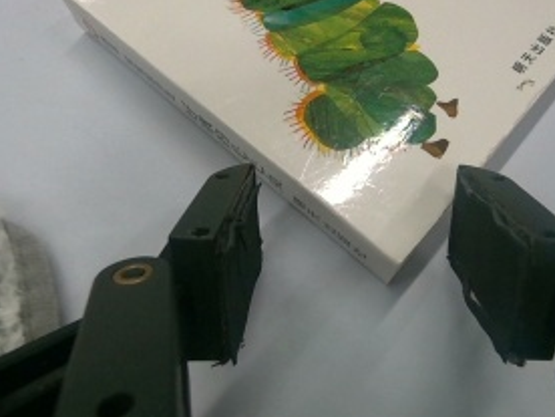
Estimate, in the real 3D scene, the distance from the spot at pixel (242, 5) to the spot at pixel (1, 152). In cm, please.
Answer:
approx 8.2 cm
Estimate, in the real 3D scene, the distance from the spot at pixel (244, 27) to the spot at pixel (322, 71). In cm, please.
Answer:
approx 2.9 cm
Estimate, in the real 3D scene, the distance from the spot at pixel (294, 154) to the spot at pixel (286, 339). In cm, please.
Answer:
approx 4.5 cm
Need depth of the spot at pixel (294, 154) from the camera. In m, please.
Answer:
It's 0.106 m away.
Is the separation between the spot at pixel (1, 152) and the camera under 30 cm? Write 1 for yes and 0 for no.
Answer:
1
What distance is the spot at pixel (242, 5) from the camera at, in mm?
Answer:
133 mm from the camera.
